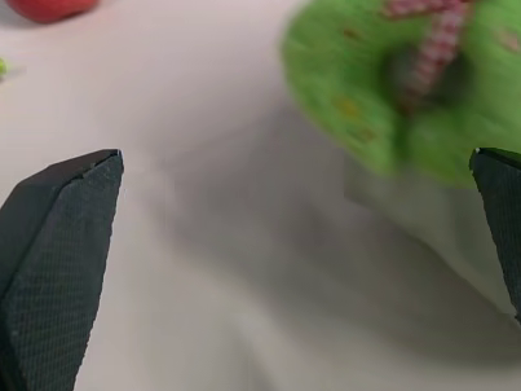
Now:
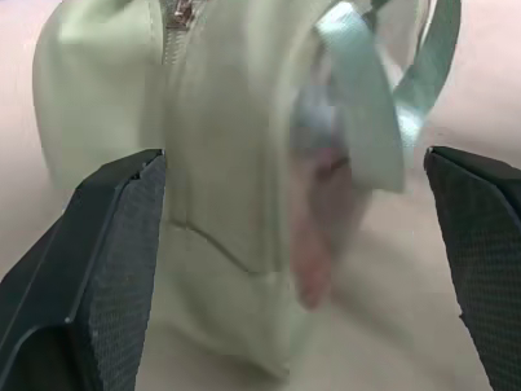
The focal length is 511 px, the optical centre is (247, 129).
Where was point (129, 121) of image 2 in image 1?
moved
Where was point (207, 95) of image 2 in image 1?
moved
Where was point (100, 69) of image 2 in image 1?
moved
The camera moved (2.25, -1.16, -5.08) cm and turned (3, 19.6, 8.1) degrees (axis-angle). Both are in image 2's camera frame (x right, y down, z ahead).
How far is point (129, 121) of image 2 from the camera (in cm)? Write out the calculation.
In image 1: it moved, so can't triangulate
Depth ≈ 16.0 cm
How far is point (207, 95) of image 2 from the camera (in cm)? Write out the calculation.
In image 1: it moved, so can't triangulate
Depth ≈ 14.3 cm
